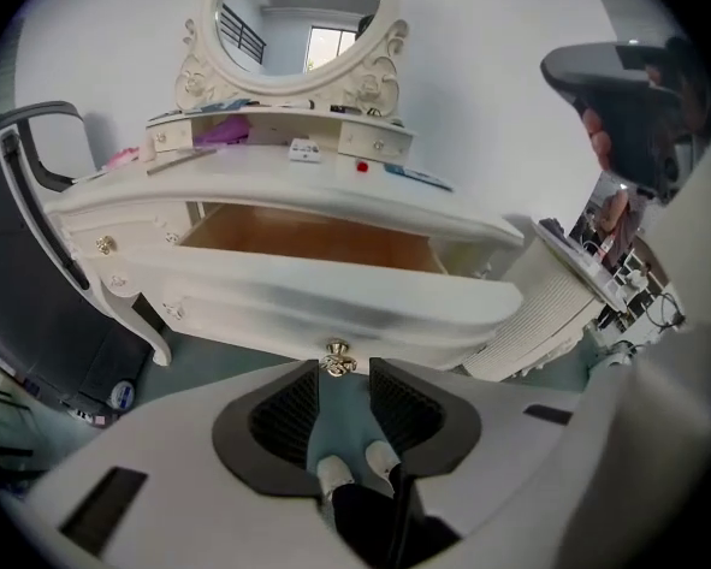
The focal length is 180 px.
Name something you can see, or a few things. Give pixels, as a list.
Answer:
- dark chair (30,258)
- small metal knob (338,360)

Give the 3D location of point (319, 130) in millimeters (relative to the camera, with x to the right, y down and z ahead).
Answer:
(-87, -384, 360)

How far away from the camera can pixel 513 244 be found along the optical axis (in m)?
0.215

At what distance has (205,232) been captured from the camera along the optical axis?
0.175 metres

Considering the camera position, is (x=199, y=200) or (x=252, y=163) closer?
(x=199, y=200)

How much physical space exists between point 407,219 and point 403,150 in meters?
0.324

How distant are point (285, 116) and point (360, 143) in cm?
18.6

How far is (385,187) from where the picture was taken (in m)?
0.194

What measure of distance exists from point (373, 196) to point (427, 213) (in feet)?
0.192

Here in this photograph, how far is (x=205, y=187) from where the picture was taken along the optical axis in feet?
0.453

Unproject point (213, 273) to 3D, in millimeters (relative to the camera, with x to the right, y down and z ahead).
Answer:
(-93, -6, 100)

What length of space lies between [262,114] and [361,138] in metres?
0.235

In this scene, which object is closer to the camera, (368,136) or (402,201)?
(402,201)

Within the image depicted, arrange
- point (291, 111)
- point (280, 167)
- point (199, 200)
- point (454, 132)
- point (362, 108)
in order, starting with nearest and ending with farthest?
point (199, 200) → point (280, 167) → point (291, 111) → point (362, 108) → point (454, 132)

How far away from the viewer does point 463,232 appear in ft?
0.623

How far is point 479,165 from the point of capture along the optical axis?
50.2 centimetres

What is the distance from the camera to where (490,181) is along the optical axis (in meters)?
0.540

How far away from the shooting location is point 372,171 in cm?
26.0
